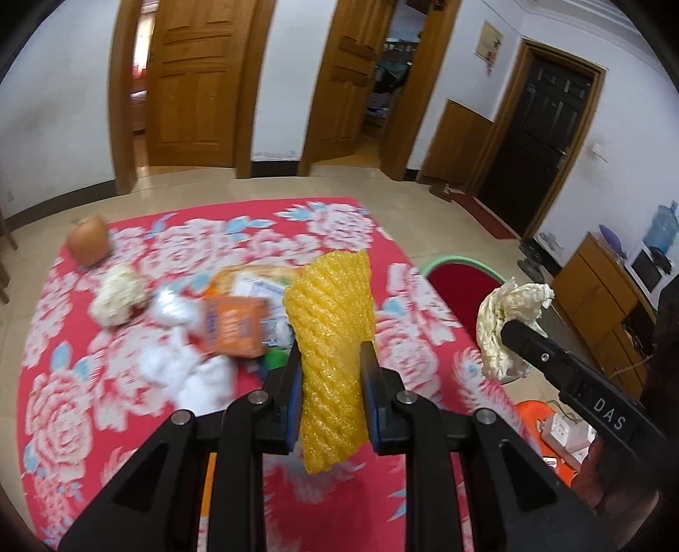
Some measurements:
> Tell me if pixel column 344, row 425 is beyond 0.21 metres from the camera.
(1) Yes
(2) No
(2) No
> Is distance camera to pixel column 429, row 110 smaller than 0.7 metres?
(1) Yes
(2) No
(2) No
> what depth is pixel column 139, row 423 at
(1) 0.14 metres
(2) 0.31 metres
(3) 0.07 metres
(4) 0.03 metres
(1) 0.14 metres
